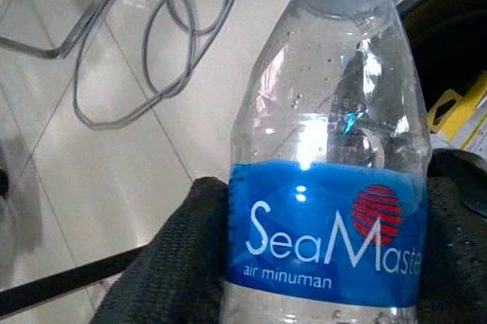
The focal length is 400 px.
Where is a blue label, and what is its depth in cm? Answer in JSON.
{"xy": [333, 232], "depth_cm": 7.0}
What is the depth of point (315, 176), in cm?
7.2
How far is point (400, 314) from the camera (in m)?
0.074
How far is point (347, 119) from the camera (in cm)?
8.0
